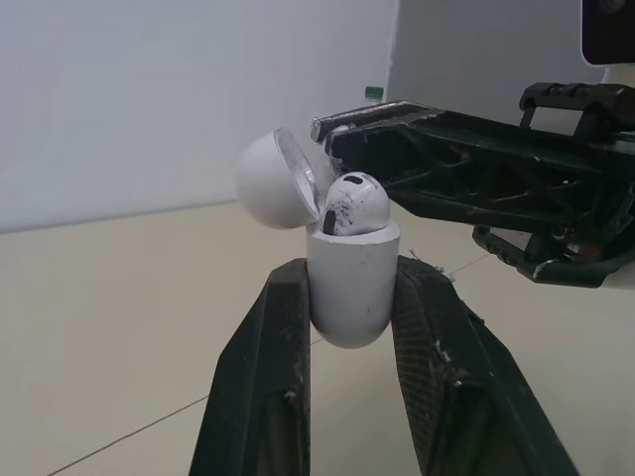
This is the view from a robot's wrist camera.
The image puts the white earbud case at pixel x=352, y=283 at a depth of 3 inches.
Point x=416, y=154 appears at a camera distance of 4 inches.
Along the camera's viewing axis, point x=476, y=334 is 3 inches out.
